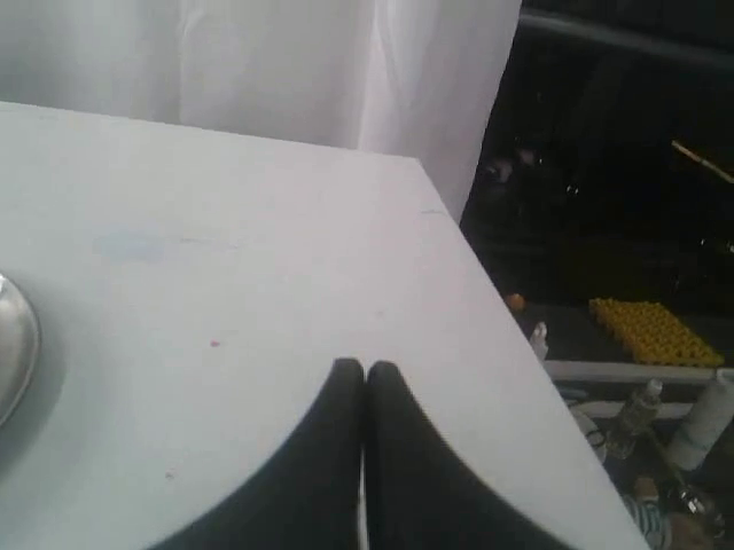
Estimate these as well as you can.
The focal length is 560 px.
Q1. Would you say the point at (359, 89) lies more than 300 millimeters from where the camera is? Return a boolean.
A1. true

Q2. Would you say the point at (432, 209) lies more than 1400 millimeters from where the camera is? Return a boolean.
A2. false

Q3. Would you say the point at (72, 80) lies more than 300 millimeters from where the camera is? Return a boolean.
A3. true

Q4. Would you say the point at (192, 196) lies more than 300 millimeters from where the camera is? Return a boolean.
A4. true

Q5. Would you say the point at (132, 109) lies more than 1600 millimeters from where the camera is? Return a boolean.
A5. false

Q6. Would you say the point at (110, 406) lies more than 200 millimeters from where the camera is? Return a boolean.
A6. true

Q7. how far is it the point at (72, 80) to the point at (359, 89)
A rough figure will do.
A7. 320 millimeters

